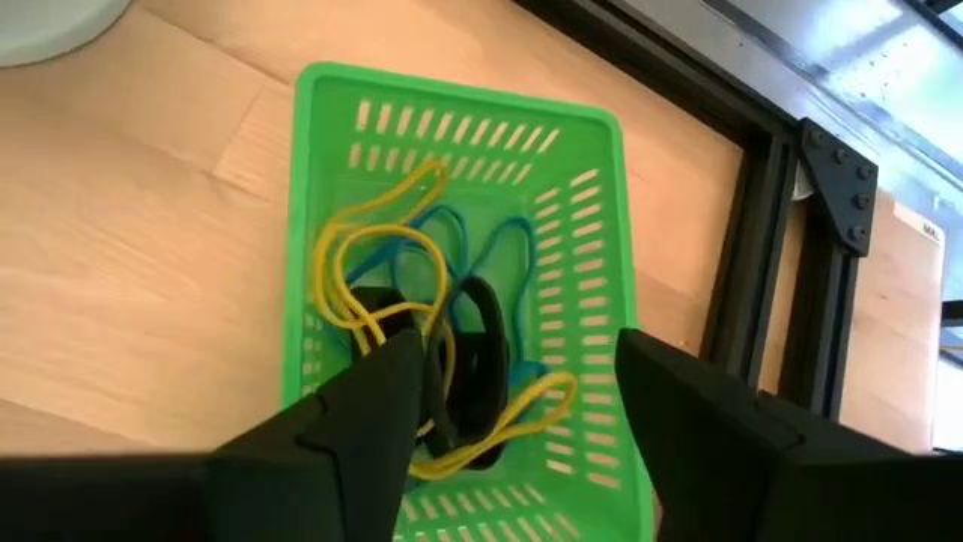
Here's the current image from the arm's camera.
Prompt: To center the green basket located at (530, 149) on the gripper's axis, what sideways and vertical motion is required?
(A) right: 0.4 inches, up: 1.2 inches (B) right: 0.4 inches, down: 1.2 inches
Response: (A) right: 0.4 inches, up: 1.2 inches

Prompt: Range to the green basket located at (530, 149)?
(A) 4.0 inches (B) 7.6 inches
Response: (B) 7.6 inches

